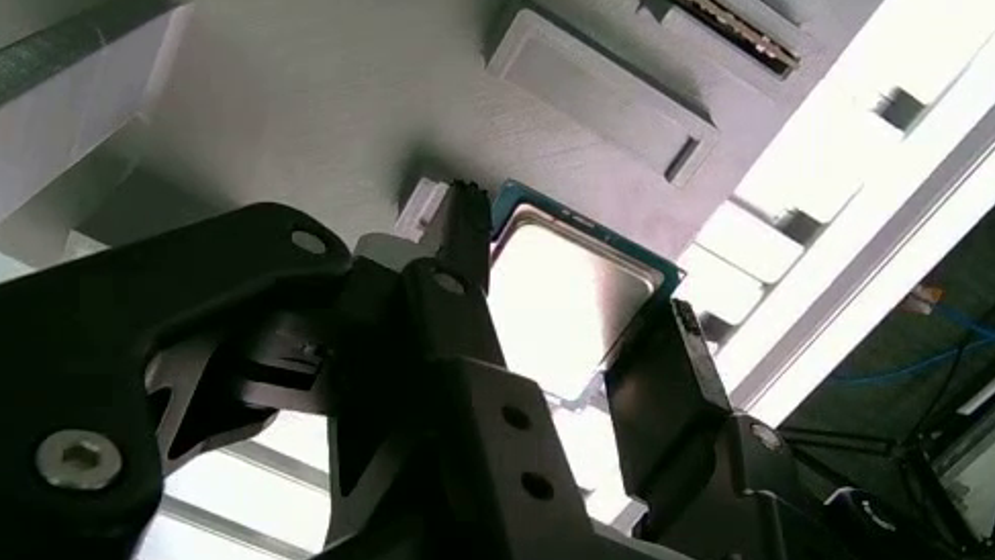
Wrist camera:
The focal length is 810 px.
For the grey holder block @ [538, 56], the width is 1.7cm.
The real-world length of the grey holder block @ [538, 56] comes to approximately 5.7cm.
